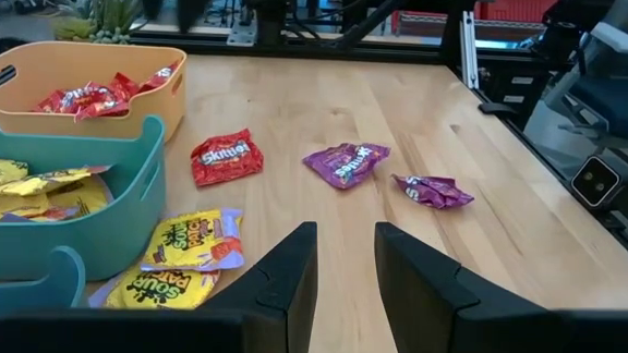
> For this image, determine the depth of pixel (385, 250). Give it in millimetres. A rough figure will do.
92 mm.
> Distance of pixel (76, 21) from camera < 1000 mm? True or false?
True.
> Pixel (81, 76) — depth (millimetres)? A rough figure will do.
476 mm.
